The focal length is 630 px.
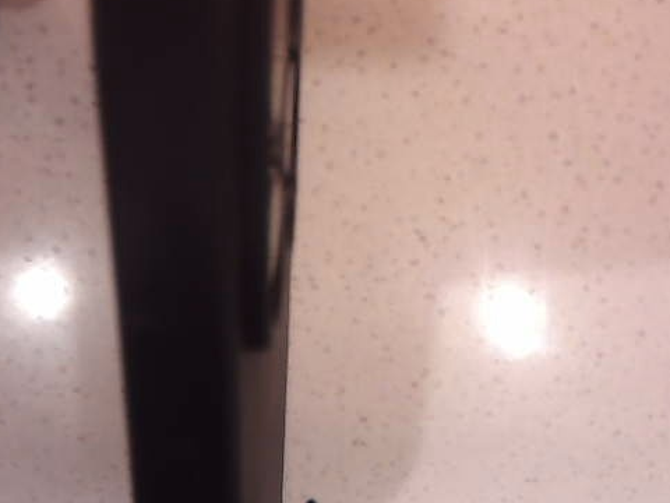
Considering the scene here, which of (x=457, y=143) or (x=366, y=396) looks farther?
(x=366, y=396)

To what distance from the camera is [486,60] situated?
127 mm

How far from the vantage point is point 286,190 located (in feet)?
0.438

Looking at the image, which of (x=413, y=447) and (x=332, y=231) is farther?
(x=413, y=447)

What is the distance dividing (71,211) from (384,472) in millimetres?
99

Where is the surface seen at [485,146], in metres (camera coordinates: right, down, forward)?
(0.031, -0.022, 0.133)

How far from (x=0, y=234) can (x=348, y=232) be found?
74 mm

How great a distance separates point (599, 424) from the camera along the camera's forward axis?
0.161m

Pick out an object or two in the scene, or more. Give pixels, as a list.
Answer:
- phone (189, 253)

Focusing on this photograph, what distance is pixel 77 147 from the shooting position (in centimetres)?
12.8

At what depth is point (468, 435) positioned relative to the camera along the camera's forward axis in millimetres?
160

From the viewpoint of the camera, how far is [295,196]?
13.4 centimetres

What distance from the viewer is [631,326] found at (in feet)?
0.494

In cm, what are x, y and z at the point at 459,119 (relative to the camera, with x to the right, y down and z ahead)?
(2.5, -2.7, 13.1)

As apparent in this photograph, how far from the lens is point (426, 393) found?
0.506 ft

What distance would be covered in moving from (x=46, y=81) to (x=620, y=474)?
165mm
